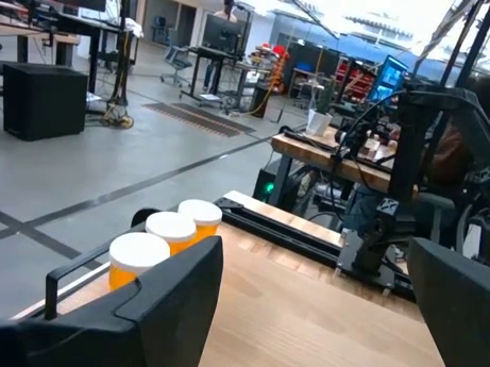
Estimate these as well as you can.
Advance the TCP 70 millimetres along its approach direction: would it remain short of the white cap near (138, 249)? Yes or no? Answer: yes
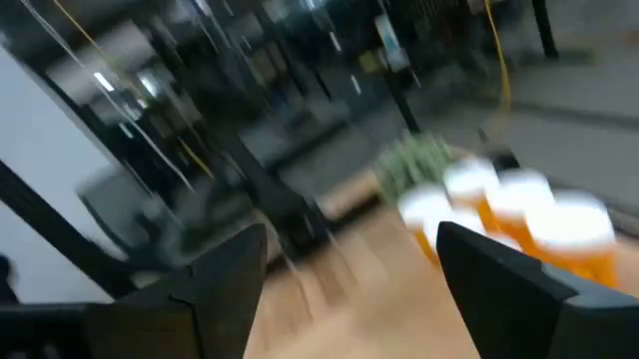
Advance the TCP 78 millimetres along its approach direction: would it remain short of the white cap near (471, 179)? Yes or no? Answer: yes
